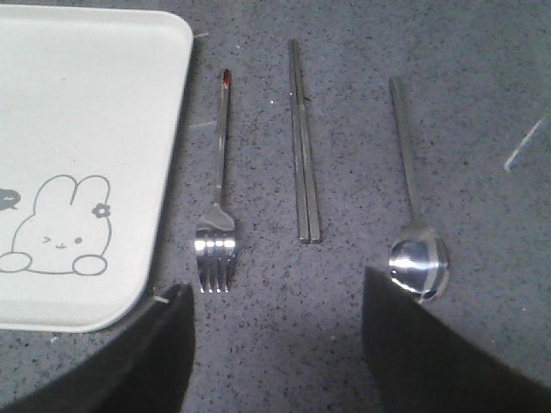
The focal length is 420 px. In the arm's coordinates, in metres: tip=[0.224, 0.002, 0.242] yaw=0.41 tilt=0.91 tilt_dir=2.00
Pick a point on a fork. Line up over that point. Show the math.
Fork: at (215, 234)
Where the gripper would land: (291, 384)
Offset right in the image ≈ -0.046 m
Offset up in the image ≈ 0.090 m
Image right, in the arm's axes = (cos(yaw), sin(yaw)) = (cos(0.41), sin(0.41)) = (0.917, 0.399)
Image up, in the arm's axes = (-sin(yaw), cos(yaw)) = (-0.399, 0.917)
Move = offset right * image right + offset up * image up = -0.046 * (0.917, 0.399) + 0.090 * (-0.399, 0.917) = (-0.078, 0.064) m
New position = tip + move = (0.224, 0.002) + (-0.078, 0.064) = (0.146, 0.066) m
Distance to move = sqrt((-0.078)^2 + 0.064^2) = 0.101 m
Lined up before the move (within 0.02 m)? 0.101 >= 0.02, so no
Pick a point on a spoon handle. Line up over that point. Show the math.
Spoon handle: at (394, 83)
Where the gripper would land: (291, 384)
Offset right in the image ≈ 0.090 m
Offset up in the image ≈ 0.222 m
Image right, in the arm's axes = (cos(yaw), sin(yaw)) = (cos(0.41), sin(0.41)) = (0.917, 0.399)
Image up, in the arm's axes = (-sin(yaw), cos(yaw)) = (-0.399, 0.917)
Move = offset right * image right + offset up * image up = 0.090 * (0.917, 0.399) + 0.222 * (-0.399, 0.917) = (-0.006, 0.239) m
New position = tip + move = (0.224, 0.002) + (-0.006, 0.239) = (0.218, 0.241) m
Distance to move = sqrt((-0.006)^2 + 0.239^2) = 0.239 m
Lined up before the move (within 0.02 m)? 0.239 >= 0.02, so no
